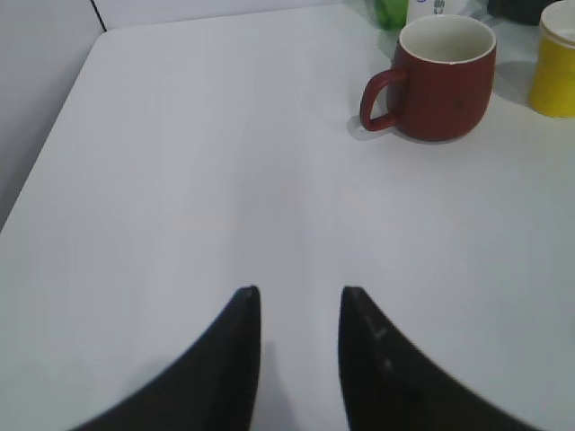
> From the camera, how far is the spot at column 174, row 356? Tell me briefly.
About 294 mm from the camera.
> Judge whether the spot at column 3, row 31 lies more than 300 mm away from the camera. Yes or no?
yes
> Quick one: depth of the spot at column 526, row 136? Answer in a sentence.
Its depth is about 396 mm.
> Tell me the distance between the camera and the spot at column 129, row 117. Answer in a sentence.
The camera is 474 mm from the spot at column 129, row 117.
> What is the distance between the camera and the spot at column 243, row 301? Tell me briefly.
About 106 mm.
